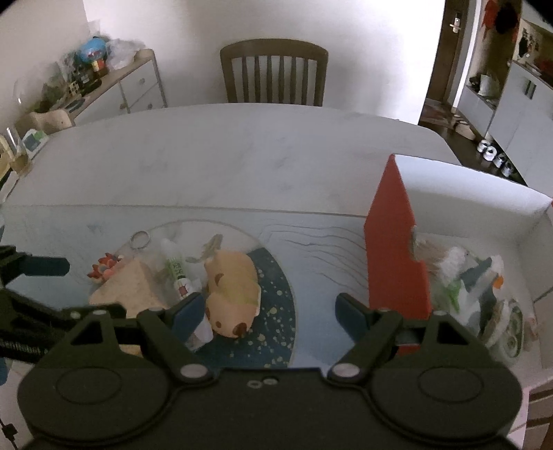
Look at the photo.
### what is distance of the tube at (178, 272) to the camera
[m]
0.249 metres

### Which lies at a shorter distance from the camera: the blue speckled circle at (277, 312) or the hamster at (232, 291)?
the hamster

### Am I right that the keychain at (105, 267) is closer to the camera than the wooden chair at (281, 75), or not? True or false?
true

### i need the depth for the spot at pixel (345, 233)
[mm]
292 millimetres

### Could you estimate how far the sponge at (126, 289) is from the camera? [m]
0.217 metres

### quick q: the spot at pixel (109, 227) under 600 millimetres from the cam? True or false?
true

